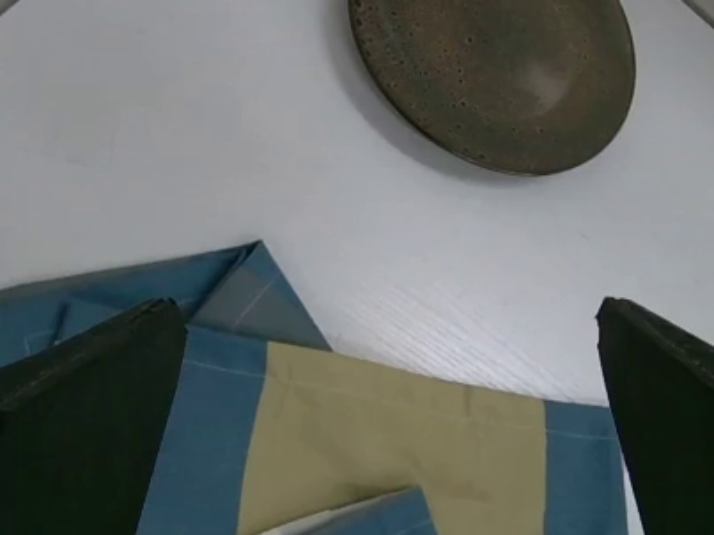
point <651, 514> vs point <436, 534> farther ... Point <436, 534>
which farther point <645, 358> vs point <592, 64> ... Point <592, 64>
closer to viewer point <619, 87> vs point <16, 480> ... Point <16, 480>
